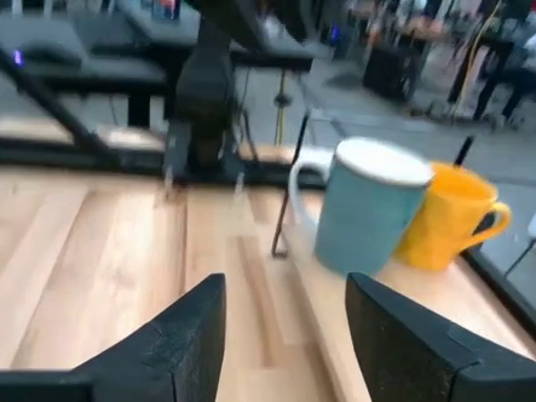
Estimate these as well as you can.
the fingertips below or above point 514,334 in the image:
Above
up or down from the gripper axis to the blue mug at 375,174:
Down
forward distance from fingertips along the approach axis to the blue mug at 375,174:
23.8cm
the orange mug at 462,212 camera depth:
38.6cm
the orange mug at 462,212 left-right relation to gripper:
Right
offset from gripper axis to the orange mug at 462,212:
19.6cm right and 7.3cm down
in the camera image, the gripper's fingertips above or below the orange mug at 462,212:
Below
